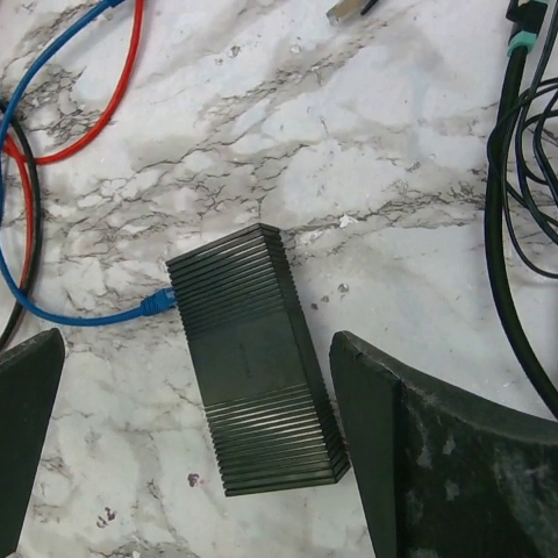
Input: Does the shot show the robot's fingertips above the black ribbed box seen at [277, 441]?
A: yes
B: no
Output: A
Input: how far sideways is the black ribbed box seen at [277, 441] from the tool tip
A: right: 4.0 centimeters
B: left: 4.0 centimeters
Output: A
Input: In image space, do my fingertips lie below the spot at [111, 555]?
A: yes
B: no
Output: B
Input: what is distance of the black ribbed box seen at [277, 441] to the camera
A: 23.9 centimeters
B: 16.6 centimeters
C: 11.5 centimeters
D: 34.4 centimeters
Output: A
